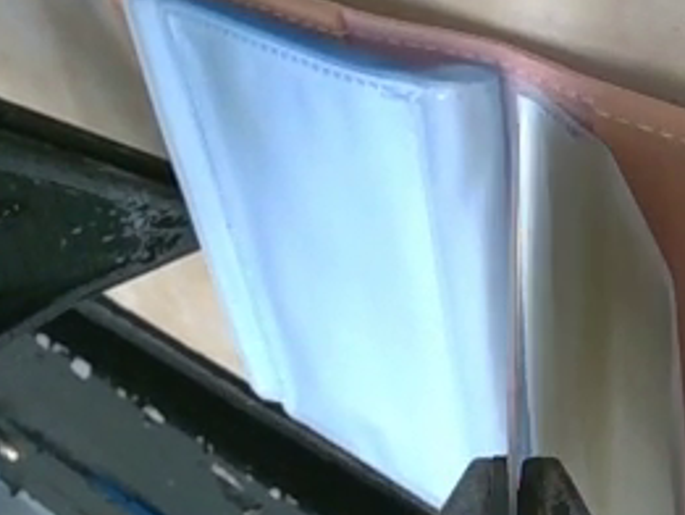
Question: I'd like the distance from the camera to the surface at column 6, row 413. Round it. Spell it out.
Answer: forty-three centimetres

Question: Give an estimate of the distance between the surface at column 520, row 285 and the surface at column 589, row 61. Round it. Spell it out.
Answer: four centimetres

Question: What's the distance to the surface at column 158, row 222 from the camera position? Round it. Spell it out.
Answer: twenty-three centimetres

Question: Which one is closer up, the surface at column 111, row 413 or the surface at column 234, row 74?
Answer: the surface at column 234, row 74

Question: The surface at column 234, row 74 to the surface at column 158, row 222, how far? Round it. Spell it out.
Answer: five centimetres

